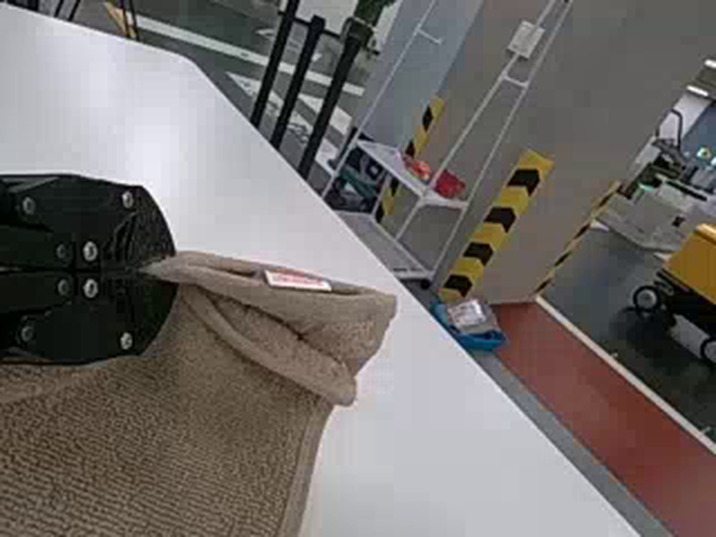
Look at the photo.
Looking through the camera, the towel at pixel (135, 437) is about 0.7ft away.
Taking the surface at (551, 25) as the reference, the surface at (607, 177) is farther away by 1.5ft.
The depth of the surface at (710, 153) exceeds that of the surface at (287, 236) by 23.2ft.
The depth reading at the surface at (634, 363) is 9.3ft.
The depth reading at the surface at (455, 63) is 7.7ft.
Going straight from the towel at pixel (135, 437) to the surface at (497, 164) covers 7.1ft.
